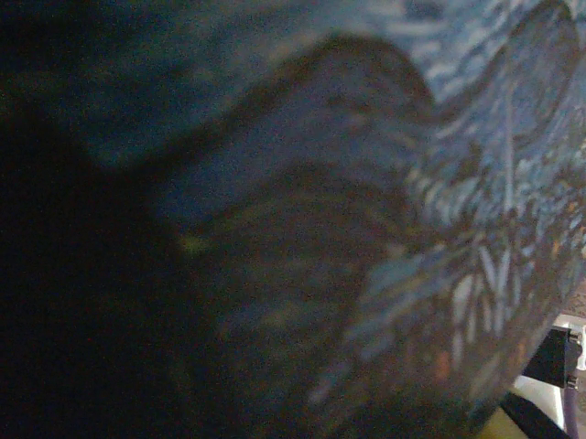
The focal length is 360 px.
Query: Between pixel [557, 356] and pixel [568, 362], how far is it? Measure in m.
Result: About 0.004 m.
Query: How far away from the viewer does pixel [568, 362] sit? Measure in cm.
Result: Around 14.1 cm.
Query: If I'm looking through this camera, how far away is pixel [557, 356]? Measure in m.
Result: I'd estimate 0.142 m.
